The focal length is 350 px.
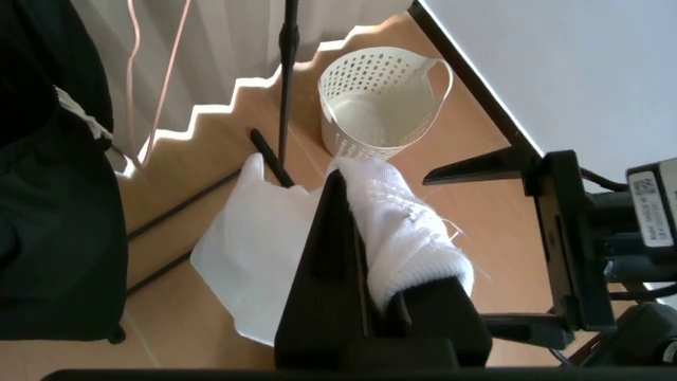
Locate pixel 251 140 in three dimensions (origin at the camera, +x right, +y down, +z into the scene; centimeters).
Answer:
(-33.7, -20.1, 139.0)

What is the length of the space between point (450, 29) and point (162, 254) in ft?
4.994

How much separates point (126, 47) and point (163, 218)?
59.8 centimetres

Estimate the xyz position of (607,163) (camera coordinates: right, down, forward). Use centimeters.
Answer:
(103.5, -10.2, 130.5)

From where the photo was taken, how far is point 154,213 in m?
1.257

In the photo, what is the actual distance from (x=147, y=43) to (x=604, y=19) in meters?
1.372

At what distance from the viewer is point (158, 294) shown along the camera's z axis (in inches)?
46.86

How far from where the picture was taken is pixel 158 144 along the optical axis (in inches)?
52.06

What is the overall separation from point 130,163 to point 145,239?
0.969 ft

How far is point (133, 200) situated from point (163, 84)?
0.443 m

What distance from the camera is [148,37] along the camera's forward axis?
94.0cm

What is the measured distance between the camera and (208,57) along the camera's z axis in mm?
1108

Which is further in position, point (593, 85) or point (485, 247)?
point (485, 247)

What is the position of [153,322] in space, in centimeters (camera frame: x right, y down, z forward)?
(-61.5, 44.7, 116.7)

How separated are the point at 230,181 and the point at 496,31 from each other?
3.993 ft

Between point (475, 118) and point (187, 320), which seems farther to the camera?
point (475, 118)

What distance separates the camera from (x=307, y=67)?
1520mm

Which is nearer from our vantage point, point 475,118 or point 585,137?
point 585,137

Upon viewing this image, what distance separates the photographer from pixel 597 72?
3.830ft

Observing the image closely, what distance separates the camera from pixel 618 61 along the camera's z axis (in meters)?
1.104

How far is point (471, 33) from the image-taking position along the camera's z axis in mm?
1491
